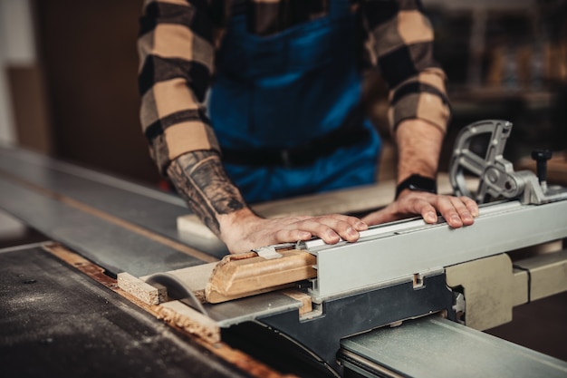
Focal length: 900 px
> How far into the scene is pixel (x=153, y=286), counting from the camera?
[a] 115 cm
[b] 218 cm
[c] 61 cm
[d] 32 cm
[a]
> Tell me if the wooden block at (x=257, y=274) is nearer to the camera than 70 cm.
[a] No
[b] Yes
[a]
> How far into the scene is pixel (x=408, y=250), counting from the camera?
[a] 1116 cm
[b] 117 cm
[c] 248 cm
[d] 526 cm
[b]
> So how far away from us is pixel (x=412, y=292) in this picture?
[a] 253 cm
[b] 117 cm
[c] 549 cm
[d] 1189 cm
[b]
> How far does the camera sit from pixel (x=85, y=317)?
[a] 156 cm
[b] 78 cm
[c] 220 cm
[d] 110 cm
[d]
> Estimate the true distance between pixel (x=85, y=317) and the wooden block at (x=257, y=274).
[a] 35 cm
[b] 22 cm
[b]
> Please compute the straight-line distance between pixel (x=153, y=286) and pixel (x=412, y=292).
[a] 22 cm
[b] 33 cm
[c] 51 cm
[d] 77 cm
[b]
